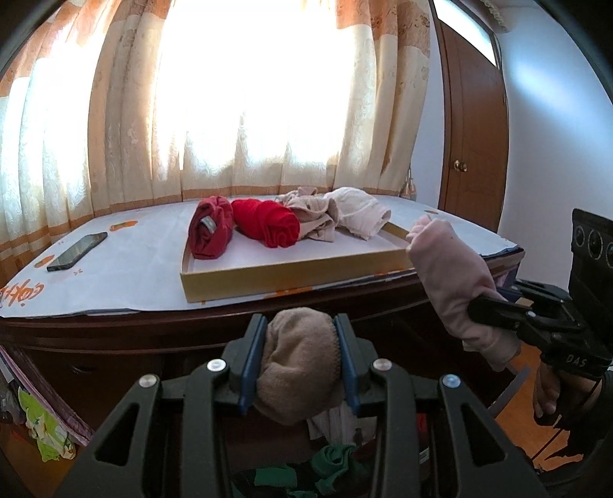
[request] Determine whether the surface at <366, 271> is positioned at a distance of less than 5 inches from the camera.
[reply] No.
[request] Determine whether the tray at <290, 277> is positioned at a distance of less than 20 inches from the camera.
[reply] Yes.
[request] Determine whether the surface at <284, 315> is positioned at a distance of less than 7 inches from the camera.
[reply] Yes.
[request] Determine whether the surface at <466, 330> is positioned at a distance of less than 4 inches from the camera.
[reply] No.
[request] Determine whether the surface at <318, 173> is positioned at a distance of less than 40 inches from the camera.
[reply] Yes.
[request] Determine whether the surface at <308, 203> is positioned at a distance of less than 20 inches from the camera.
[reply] Yes.
